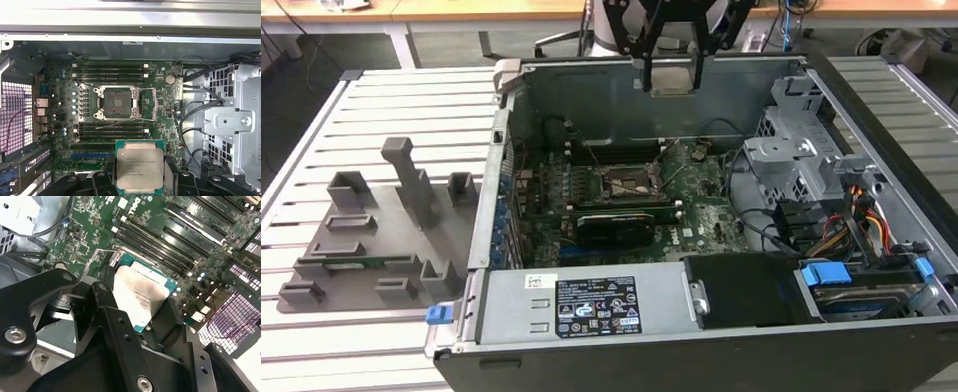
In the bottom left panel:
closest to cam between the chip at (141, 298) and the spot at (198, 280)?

Between the chip at (141, 298) and the spot at (198, 280), the one more in the foreground is the chip at (141, 298).

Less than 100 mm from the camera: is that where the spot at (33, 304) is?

yes

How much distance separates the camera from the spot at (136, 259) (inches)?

In this image, the depth of the spot at (136, 259) is roughly 5 in.

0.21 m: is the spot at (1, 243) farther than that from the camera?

yes

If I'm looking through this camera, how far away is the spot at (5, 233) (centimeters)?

The distance from the camera to the spot at (5, 233) is 30 cm.

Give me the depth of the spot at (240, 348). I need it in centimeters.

Along the camera's viewing axis, the spot at (240, 348) is 26 cm out.

